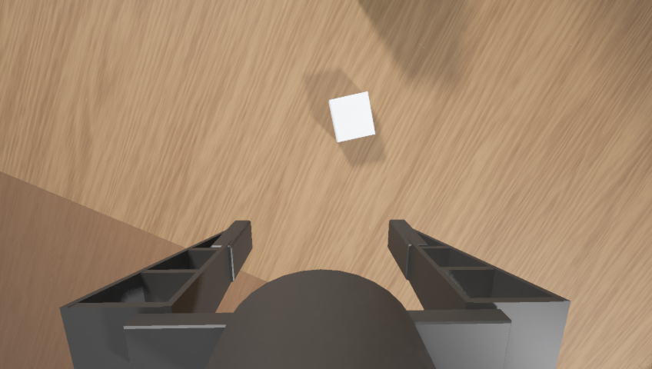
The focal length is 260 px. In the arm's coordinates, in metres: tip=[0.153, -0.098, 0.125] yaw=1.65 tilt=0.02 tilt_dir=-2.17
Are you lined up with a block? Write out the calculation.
Block: pixel (351, 116)
Going straight down, the gripper lands at: (321, 183)
Gap right in the picture ≈ 0.032 m
Gap up in the picture ≈ 0.080 m
Picture right, in the arm's axes = (cos(yaw), sin(yaw)) = (cos(1.65), sin(1.65)) = (-0.079, 0.997)
Picture up, in the arm's axes = (-sin(yaw), cos(yaw)) = (-0.997, -0.079)
Move = gap right * picture right + gap up * picture up = 0.032 * (-0.079, 0.997) + 0.080 * (-0.997, -0.079) = (-0.082, 0.026) m
Goal = tip + move = (0.153, -0.098) + (-0.082, 0.026) = (0.071, -0.072) m
Length of the move = sqrt((-0.082)^2 + 0.026^2) = 0.086 m
Lined up (within 0.02 m)? 0.086 >= 0.02, so no
